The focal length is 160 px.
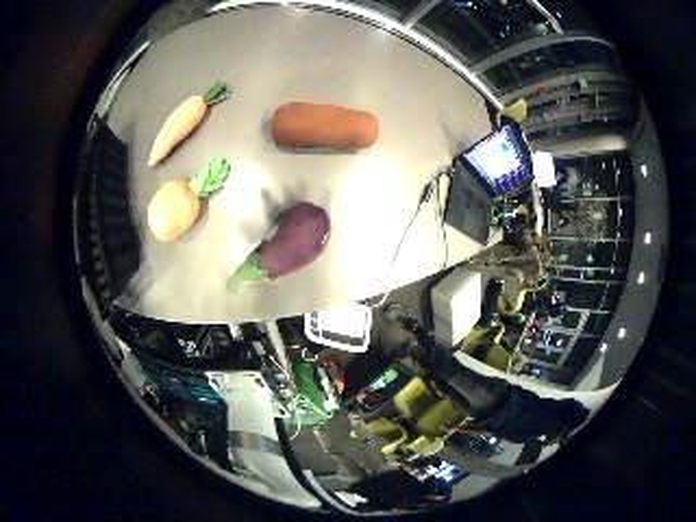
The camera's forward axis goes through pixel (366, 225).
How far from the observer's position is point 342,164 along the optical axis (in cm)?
35.0

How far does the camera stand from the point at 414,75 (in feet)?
1.553

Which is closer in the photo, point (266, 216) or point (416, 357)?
point (266, 216)

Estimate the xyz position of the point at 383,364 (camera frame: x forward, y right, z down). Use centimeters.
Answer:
(102.0, 11.7, 118.9)

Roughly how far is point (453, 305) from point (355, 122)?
4.607ft

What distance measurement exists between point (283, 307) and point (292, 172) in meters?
0.275

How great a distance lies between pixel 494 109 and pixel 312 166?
363.6 cm

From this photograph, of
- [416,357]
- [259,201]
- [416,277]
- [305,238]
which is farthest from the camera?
[416,357]

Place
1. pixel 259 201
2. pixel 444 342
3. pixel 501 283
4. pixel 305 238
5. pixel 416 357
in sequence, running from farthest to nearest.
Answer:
1. pixel 501 283
2. pixel 444 342
3. pixel 416 357
4. pixel 259 201
5. pixel 305 238

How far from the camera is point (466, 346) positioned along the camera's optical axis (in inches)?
70.17

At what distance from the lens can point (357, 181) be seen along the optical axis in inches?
14.44

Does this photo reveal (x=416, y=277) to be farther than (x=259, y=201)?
Yes

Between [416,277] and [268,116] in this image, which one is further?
[416,277]

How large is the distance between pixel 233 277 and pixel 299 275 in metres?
0.127

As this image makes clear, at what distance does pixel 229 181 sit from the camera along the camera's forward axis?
240 mm

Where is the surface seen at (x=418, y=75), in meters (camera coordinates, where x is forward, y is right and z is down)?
(0.483, 0.191, -0.552)

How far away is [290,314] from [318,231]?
20.3cm

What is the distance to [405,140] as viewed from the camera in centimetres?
44.0

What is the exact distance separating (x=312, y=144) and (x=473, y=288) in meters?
1.621

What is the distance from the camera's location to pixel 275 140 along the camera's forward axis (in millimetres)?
248

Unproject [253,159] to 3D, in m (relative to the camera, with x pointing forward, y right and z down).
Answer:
(0.261, -0.223, -0.110)

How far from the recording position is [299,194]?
0.999 feet

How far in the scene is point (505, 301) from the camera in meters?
2.139
